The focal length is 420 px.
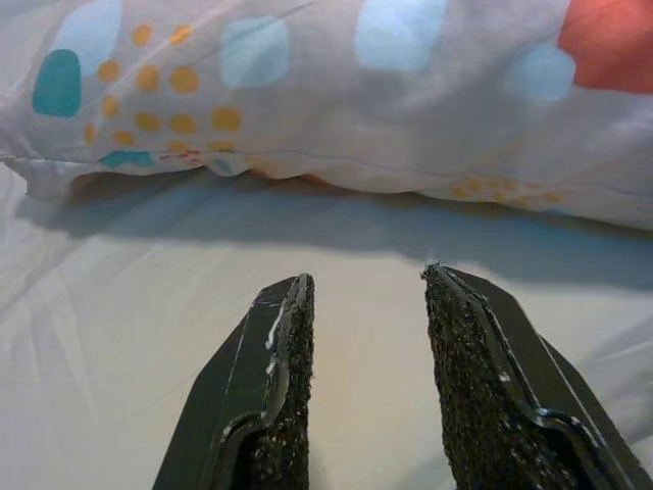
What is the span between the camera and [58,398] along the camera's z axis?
0.234m

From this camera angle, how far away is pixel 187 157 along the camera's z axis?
0.811 feet

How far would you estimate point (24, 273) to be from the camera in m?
0.302

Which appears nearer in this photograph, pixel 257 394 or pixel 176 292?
pixel 257 394

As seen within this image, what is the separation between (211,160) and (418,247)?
0.132 meters

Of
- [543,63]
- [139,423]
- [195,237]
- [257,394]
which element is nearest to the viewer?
[257,394]

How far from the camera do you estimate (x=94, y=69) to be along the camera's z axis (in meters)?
0.230

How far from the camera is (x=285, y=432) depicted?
0.224ft

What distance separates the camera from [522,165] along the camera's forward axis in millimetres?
180

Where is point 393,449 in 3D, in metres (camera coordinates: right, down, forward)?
(0.028, 0.090, 0.184)

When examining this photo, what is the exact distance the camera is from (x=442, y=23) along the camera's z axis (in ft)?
0.534

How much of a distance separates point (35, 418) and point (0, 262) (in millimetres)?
148

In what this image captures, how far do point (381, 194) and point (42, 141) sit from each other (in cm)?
22.1

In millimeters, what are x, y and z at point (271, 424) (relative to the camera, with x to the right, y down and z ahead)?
(-9, 27, 62)

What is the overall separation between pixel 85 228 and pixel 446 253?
0.879 feet

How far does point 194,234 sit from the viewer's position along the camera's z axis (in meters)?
0.288

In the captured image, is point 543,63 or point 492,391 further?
point 543,63

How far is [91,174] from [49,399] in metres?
0.139

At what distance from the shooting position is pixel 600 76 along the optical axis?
149 millimetres

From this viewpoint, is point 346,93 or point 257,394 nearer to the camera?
point 257,394

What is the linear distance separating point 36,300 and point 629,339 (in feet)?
1.168

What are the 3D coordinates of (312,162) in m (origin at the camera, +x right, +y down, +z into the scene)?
(-0.009, -0.045, 0.225)

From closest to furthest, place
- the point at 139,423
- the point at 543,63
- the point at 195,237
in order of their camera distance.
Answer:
the point at 543,63
the point at 139,423
the point at 195,237
